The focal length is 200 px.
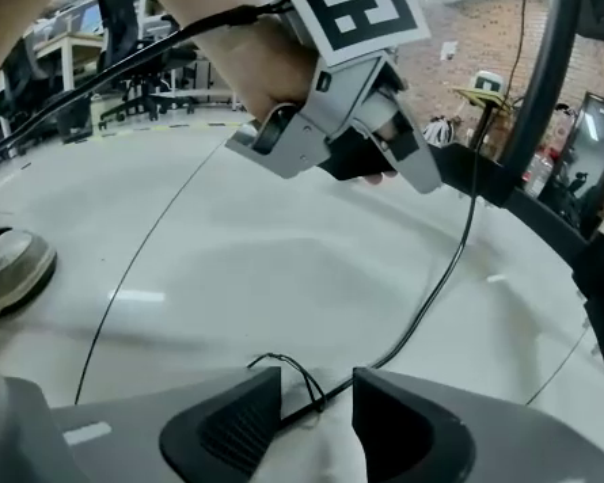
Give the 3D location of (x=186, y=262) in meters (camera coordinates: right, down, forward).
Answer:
(-0.112, 0.018, 0.185)

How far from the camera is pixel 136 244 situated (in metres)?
0.196

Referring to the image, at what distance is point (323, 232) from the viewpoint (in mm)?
250

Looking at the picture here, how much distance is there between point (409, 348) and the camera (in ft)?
0.444

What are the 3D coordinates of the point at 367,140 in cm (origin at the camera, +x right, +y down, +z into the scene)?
(5.4, -8.7, 16.3)

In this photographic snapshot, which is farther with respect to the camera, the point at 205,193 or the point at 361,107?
the point at 205,193

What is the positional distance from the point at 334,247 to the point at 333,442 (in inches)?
7.18

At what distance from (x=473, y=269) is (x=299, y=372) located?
0.272 m

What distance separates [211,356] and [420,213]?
379mm

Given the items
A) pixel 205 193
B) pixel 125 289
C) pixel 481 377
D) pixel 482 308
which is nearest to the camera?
pixel 481 377

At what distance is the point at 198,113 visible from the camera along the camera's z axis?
1253 mm

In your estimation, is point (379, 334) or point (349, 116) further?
point (379, 334)

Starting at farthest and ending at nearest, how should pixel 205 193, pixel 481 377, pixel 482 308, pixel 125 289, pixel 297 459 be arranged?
pixel 205 193
pixel 482 308
pixel 125 289
pixel 481 377
pixel 297 459

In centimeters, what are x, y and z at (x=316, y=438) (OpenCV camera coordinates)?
(0.7, 11.2, 8.5)

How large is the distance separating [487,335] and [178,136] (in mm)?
910

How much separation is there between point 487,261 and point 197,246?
411mm

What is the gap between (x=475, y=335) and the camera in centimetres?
14.5

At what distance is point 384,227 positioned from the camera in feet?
0.920

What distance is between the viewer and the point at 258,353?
0.125 m

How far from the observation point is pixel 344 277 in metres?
0.193

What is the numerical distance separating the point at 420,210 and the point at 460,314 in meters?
0.234

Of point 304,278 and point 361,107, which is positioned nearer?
point 361,107

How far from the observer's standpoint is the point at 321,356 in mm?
127
